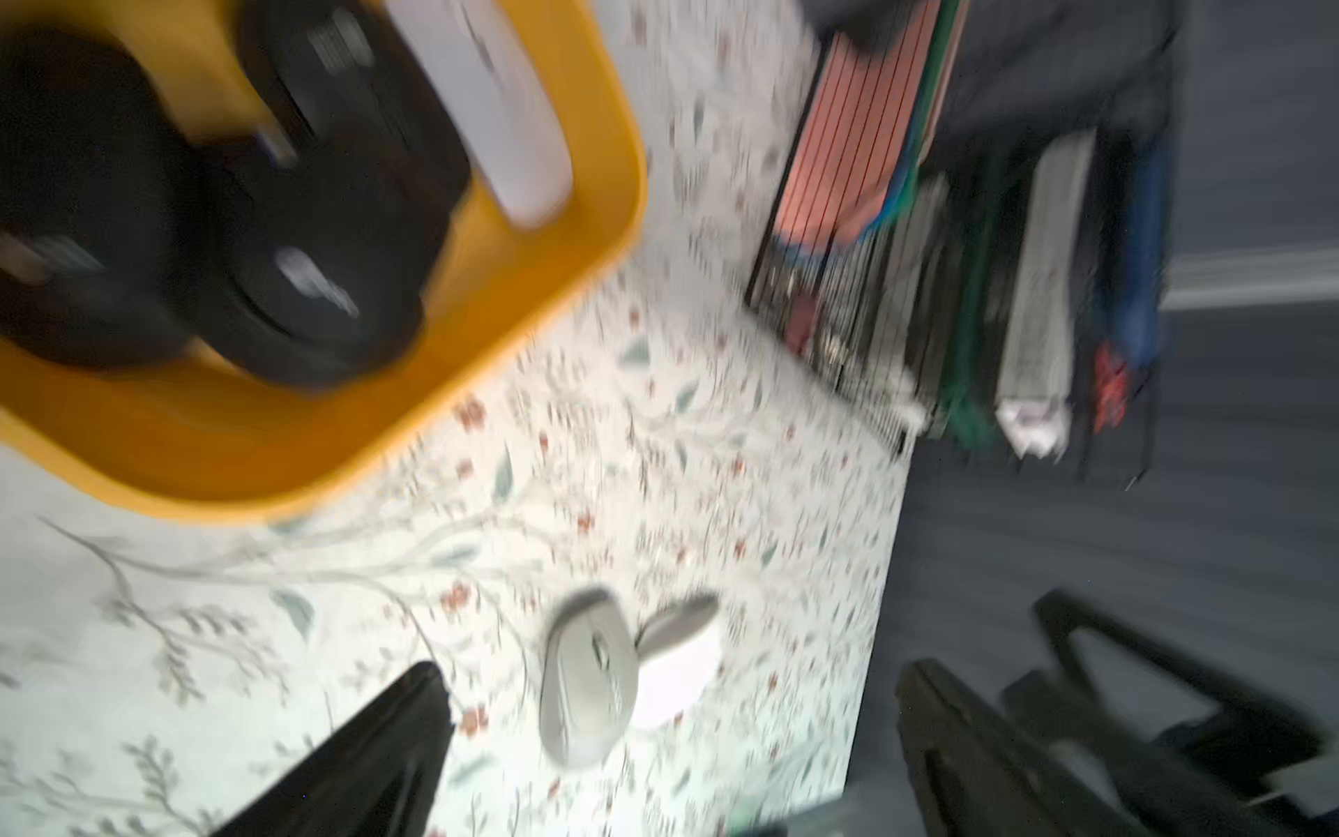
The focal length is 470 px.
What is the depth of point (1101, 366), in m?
0.479
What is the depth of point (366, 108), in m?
0.189
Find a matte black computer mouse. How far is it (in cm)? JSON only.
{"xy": [328, 62], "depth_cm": 18.0}
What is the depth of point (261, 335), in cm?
15.3
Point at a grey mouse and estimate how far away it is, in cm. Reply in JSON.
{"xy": [588, 692], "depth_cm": 29.1}
